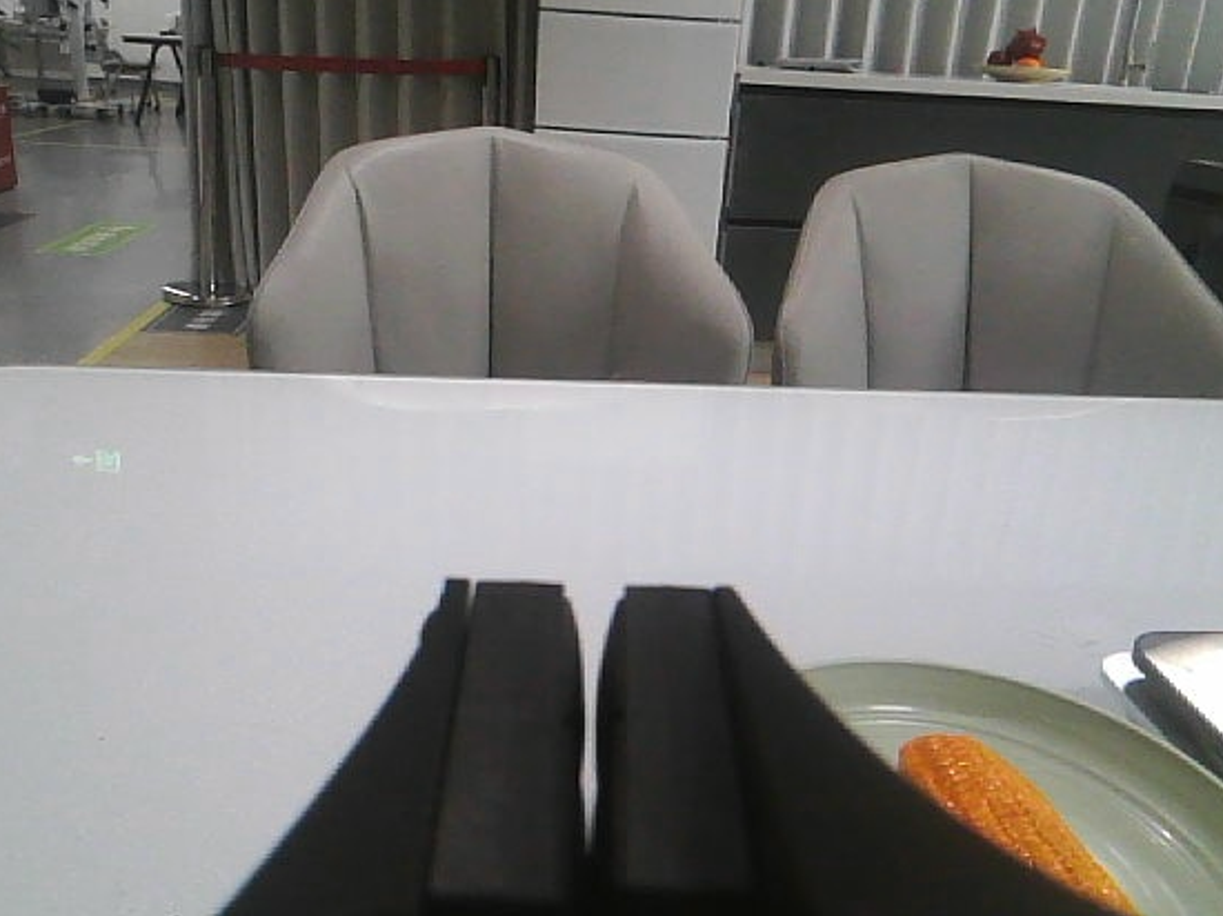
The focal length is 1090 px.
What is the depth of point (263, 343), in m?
1.007
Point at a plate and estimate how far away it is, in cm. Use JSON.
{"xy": [1190, 834], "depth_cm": 38.2}
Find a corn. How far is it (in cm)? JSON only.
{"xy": [1001, 810], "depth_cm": 34.5}
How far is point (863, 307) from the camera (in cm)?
118.2
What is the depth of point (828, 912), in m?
0.065
